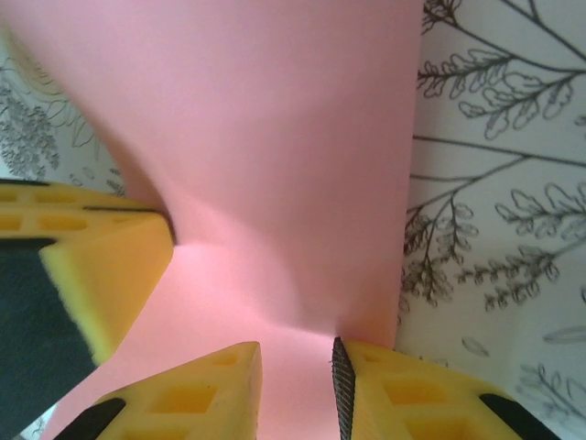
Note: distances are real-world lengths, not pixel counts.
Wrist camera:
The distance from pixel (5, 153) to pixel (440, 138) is 17.4cm.
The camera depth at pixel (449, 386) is 6.5cm.
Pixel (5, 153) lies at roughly 15.1cm from the camera.
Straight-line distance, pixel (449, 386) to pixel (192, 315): 8.6cm.
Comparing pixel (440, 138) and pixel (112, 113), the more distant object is pixel (112, 113).
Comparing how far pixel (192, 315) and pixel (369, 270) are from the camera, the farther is pixel (192, 315).
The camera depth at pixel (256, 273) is 10.0cm.
